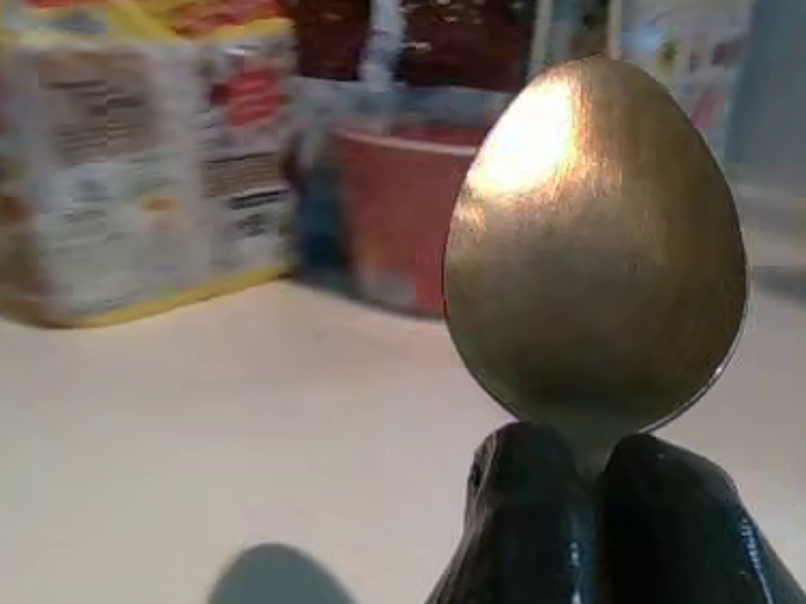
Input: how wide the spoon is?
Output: 46 millimeters
